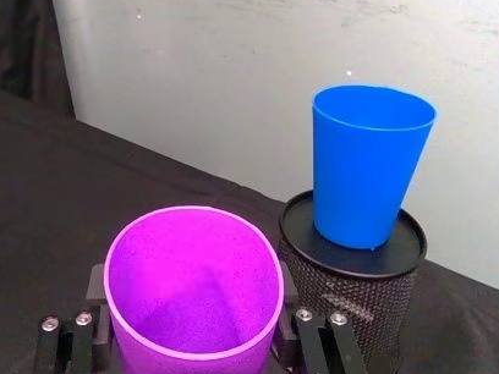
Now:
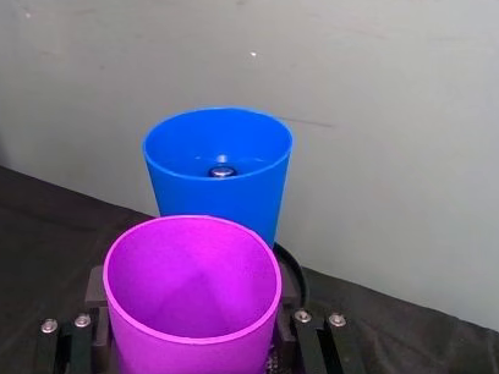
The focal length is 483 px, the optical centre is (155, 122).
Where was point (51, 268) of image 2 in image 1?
hidden
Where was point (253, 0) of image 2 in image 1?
[358, 24]
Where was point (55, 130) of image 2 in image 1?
[142, 124]
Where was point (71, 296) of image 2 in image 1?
hidden
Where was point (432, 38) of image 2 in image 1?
out of view
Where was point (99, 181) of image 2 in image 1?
hidden
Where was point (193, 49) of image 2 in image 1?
[292, 63]
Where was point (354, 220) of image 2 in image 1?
hidden
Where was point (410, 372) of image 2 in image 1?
[494, 335]
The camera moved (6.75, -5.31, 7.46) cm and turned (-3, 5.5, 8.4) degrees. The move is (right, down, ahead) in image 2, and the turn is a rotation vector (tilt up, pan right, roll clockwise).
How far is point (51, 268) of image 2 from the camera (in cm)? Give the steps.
In image 1: hidden, so can't triangulate
Depth by eye ≈ 39.4 cm
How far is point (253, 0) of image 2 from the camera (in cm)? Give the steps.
In image 1: (358, 24)
Lens distortion: small
With the camera's turn undone = (358, 24) rotated by (3, -5.5, -8.4) degrees = (290, -24)
Parallax in x = 290 - 253 = 37 px
Pixels from centre = 290 - 155 = 135 px
Depth = (focal length × move right - pixels from centre × move ahead) / parallax = (483 × 6.75 - 135 × 7.46) / 37 = (3260.25 - 1007.1) / 37 = 2253.15 / 37 = 60.9 cm
